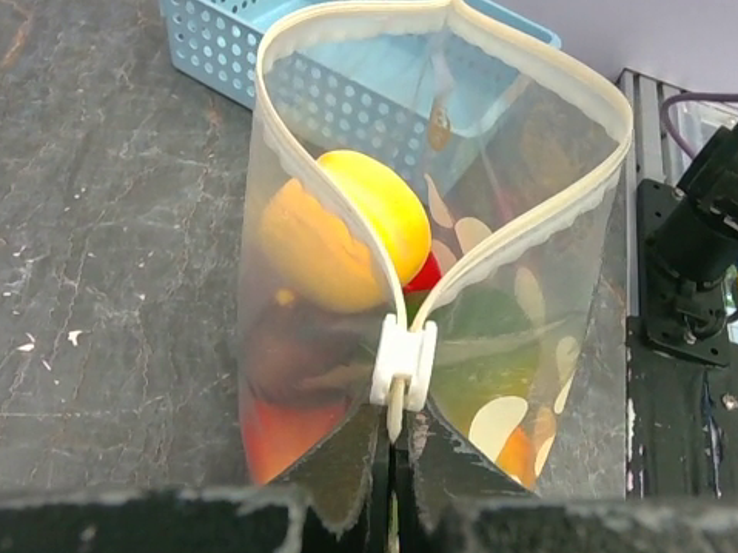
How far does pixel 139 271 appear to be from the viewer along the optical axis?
1.316ft

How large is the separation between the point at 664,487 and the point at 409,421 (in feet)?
1.099

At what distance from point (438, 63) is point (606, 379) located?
28.3cm

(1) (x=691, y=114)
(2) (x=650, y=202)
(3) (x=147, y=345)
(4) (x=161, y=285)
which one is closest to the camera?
(3) (x=147, y=345)

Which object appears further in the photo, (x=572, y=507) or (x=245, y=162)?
(x=245, y=162)

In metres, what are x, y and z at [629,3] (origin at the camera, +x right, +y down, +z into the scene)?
(0.285, -0.299, 0.650)

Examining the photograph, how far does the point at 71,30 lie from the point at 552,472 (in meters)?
0.539

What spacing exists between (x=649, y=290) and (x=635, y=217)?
0.305 feet

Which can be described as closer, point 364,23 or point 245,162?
point 364,23

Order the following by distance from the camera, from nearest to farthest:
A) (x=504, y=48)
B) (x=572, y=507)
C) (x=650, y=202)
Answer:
(x=572, y=507)
(x=504, y=48)
(x=650, y=202)

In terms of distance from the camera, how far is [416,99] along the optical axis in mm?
229

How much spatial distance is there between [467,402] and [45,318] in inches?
11.63

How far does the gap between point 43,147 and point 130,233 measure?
106 millimetres

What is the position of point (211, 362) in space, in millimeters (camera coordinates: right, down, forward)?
(-95, 52, 368)

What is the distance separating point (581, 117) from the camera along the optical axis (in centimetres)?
18.8

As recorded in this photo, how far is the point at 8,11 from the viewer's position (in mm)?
551

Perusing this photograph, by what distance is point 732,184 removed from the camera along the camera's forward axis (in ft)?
1.273

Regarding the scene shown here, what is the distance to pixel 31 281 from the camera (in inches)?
15.02

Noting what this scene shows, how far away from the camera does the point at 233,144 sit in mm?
496

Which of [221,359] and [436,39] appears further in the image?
[221,359]

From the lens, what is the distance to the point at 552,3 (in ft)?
2.203

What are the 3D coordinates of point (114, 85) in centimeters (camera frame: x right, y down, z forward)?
(-21.0, -15.8, 51.4)

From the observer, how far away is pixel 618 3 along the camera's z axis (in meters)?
0.652
